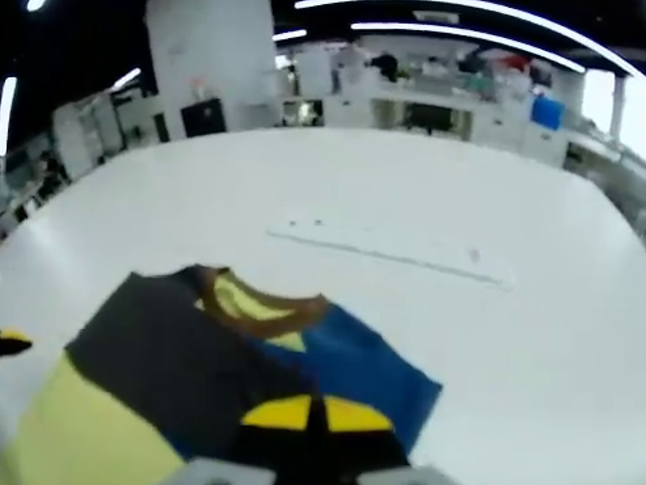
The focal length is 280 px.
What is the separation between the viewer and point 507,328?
0.205 meters

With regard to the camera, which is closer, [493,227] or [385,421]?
[385,421]

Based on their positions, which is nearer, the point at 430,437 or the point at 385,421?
the point at 385,421

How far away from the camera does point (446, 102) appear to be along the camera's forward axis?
170.7 centimetres

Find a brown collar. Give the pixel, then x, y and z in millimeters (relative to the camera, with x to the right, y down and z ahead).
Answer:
(260,308), at (-57, 60, 242)

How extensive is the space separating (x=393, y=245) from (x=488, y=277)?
4.60 inches

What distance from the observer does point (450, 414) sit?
0.153 meters

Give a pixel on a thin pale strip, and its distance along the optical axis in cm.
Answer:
[391,252], 30.7 cm

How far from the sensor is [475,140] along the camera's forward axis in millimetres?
1744

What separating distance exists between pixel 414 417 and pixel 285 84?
271.3 centimetres

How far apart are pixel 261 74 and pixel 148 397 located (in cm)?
297.1

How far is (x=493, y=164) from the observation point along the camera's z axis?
560mm

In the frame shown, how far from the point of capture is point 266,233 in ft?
1.177

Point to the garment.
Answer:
(142, 376)

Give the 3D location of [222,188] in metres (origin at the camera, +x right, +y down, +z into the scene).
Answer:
(-0.198, -0.111, 0.512)

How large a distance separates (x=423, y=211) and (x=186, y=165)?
64.3 centimetres

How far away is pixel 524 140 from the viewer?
151.7 centimetres

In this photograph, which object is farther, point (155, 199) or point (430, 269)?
point (155, 199)

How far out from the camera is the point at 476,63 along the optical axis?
3.939 metres

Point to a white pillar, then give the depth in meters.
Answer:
(207, 55), 2.008 meters

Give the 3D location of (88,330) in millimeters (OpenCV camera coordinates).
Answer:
(-257, 90, 208)
